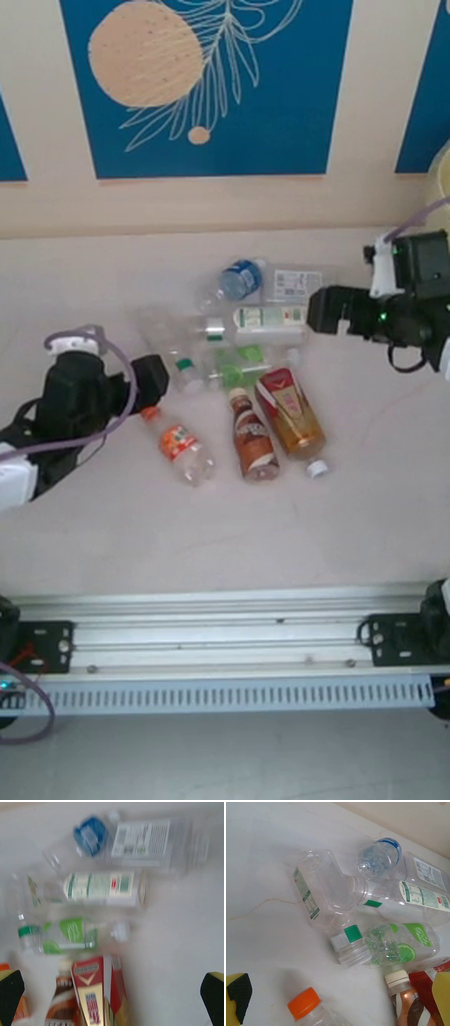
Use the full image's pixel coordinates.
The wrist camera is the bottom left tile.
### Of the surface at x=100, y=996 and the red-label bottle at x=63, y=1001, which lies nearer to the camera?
Pretty sure it's the surface at x=100, y=996.

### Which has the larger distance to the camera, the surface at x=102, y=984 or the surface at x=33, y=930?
The surface at x=33, y=930, I'd say.

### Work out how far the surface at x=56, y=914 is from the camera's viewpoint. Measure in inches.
Somewhere near 14.4 in.

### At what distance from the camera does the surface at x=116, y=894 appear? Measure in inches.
I'd estimate 10.2 in.

